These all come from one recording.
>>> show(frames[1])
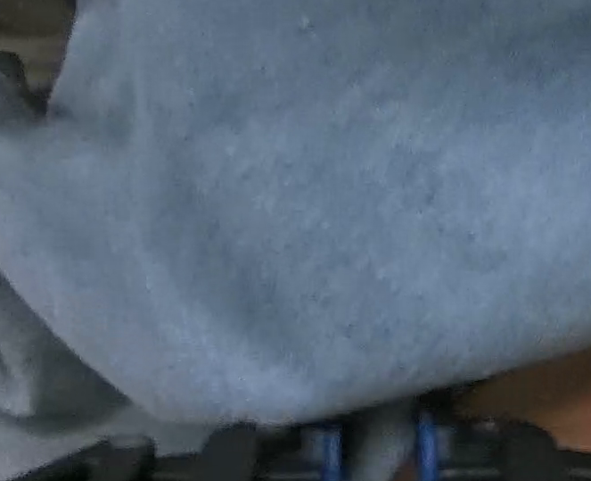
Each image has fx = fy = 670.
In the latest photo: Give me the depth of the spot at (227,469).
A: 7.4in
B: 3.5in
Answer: B
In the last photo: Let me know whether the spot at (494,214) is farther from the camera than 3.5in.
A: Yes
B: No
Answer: A
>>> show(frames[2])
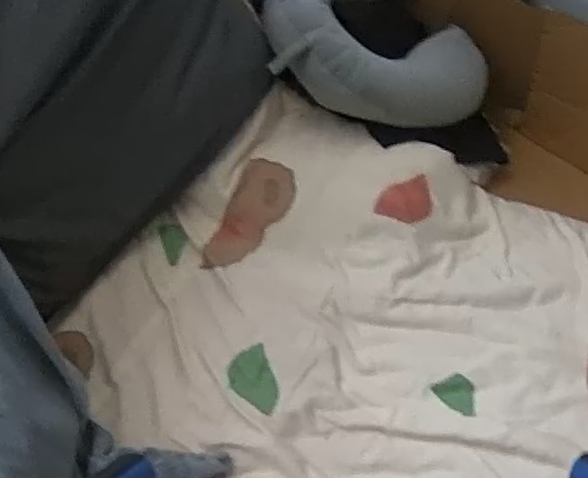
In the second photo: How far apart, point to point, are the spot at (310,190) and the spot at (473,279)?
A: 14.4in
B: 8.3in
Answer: B
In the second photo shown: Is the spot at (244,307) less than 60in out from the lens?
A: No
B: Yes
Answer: B
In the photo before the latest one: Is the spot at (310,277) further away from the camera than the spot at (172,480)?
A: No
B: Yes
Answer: B
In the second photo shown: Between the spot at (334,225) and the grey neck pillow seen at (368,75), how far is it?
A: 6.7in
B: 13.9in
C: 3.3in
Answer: A
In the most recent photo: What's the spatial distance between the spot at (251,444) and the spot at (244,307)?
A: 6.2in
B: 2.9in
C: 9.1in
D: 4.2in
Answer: A
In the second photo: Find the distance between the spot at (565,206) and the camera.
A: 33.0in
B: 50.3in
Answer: A
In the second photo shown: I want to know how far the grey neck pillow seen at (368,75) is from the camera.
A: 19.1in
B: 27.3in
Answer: B
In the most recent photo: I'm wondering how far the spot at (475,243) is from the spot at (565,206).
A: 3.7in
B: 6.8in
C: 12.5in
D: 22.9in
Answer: B
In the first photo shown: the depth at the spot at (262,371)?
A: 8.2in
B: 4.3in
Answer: B
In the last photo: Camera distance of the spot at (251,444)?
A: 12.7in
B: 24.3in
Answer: B
